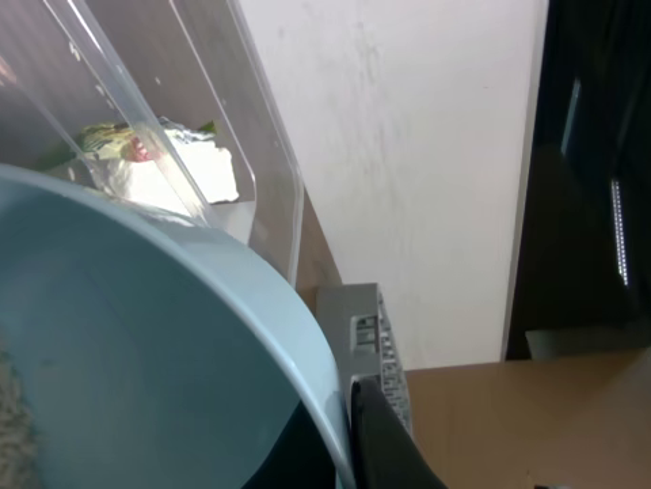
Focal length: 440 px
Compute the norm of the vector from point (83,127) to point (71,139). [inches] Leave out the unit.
0.5
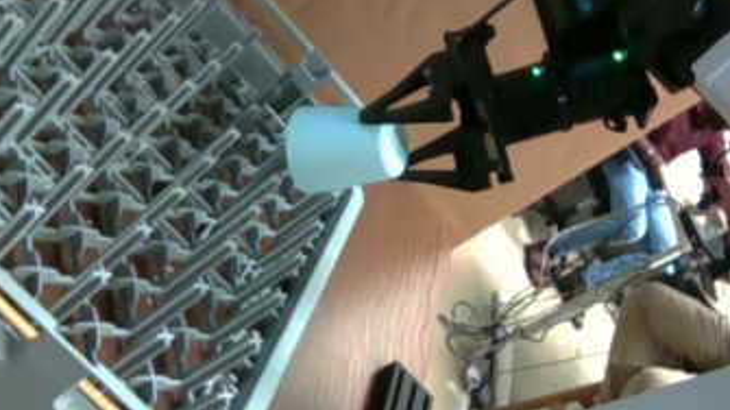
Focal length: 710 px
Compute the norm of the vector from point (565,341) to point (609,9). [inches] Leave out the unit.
90.8
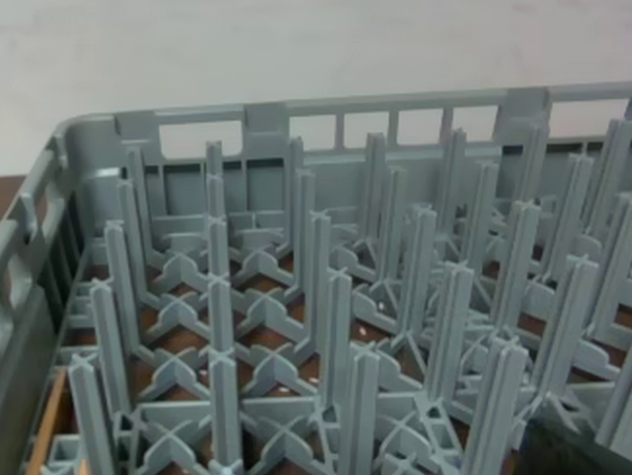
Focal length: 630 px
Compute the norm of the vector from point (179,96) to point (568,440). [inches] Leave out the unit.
21.2
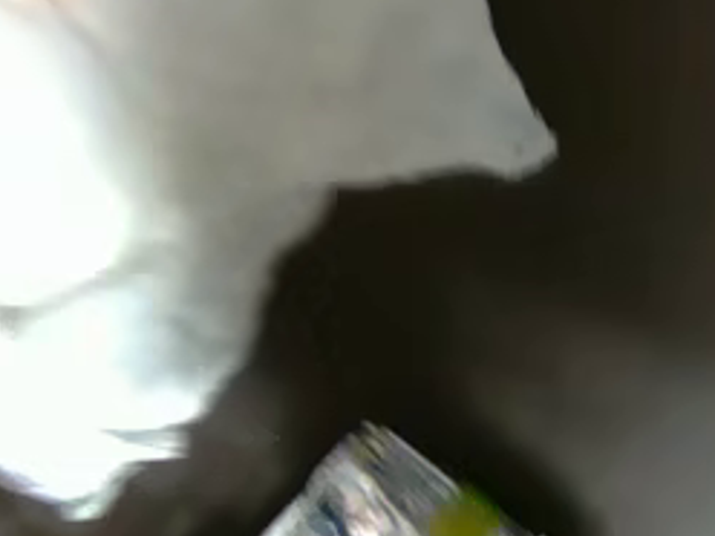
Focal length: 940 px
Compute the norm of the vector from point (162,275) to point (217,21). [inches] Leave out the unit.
1.4
